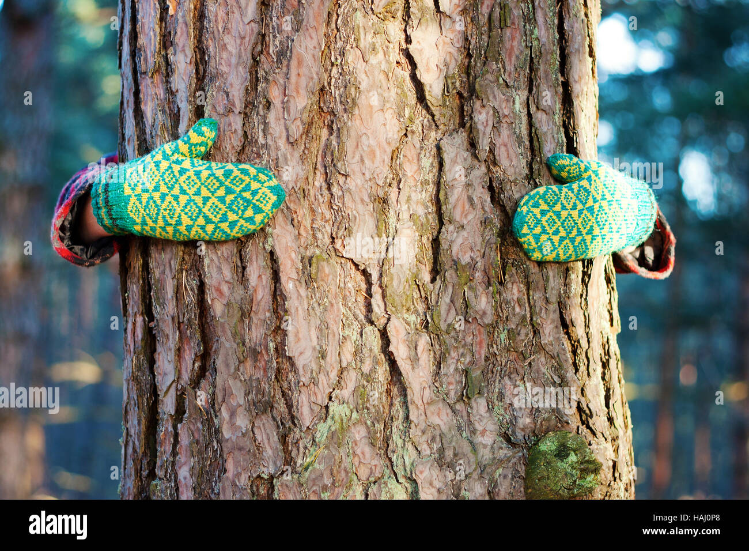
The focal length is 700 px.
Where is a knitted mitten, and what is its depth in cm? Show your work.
Location: (185, 193)
Endpoints: (92, 195), (282, 191)
Apparent span = √((282 - 92)² + (195 - 191)²) = 190 px
Actual span ≈ 20.6 cm
Depth = focal length × actual span / apparent span = 700 × 20.6 / 190 = 75.9 cm
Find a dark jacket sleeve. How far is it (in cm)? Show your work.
Location: (69, 221)
Endpoints: (79, 265), (81, 169)
Apparent span = √((81 - 79)² + (265 - 169)²) = 96 px
Actual span ≈ 11.9 cm
Depth = focal length × actual span / apparent span = 700 × 11.9 / 96 = 86.8 cm
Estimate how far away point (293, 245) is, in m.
0.767
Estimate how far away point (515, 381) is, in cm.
78.7
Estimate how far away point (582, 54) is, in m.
0.843
